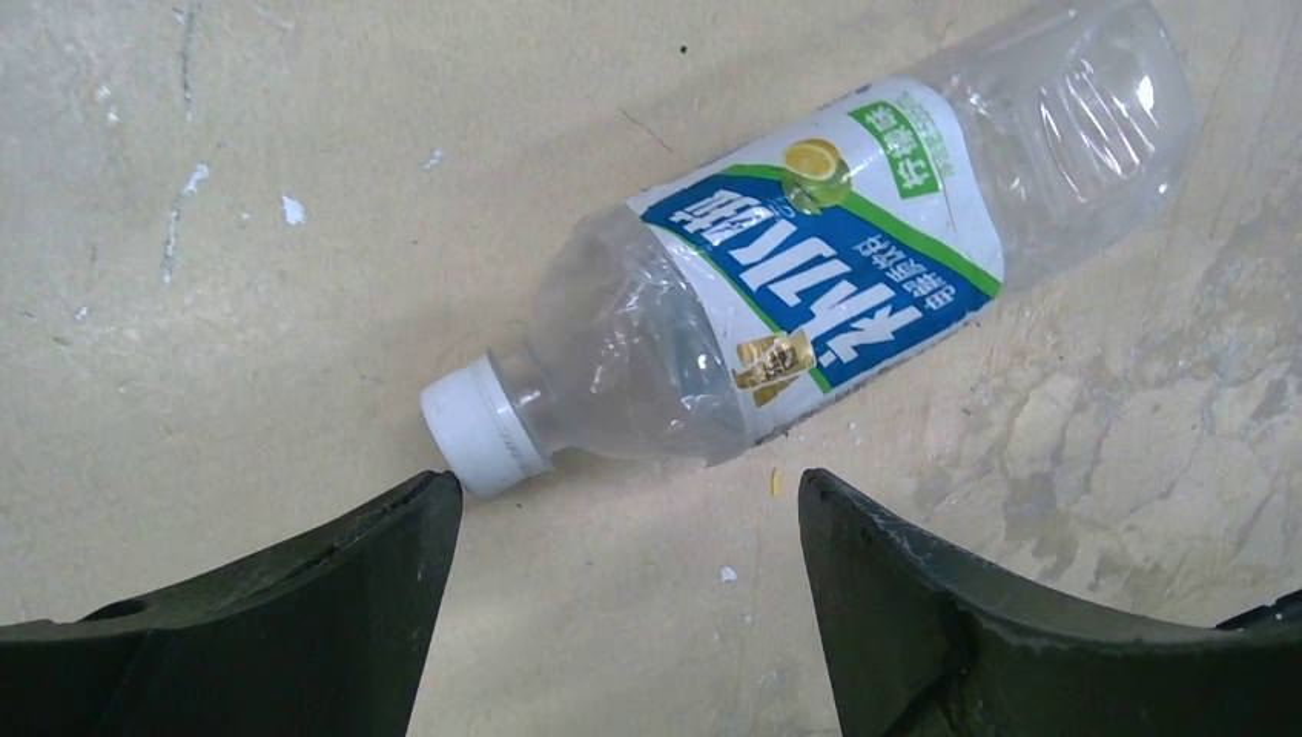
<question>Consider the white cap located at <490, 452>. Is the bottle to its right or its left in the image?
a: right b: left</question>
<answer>a</answer>
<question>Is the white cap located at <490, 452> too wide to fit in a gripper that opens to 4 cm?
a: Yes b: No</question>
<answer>b</answer>
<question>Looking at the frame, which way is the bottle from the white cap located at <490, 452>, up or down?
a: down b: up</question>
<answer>b</answer>
